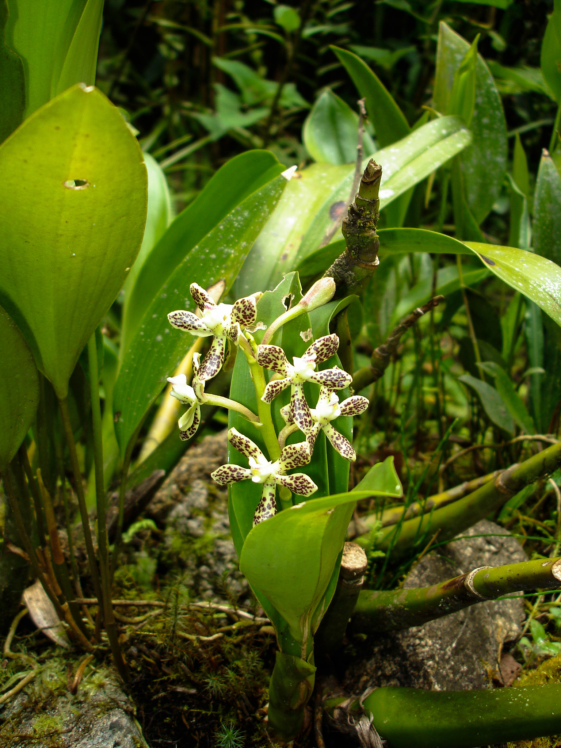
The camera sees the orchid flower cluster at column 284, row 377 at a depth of 25.7 centimetres.
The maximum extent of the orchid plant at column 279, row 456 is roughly 20.1 centimetres.
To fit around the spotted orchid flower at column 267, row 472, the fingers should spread 4.5 centimetres.
